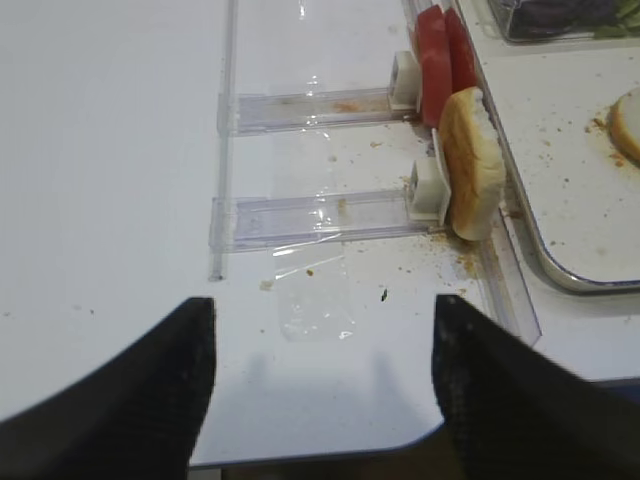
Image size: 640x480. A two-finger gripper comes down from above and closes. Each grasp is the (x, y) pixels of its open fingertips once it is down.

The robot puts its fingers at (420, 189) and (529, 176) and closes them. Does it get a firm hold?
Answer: Yes

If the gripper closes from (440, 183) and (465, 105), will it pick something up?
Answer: No

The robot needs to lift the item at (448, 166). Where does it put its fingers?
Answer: [[410, 161], [508, 159]]

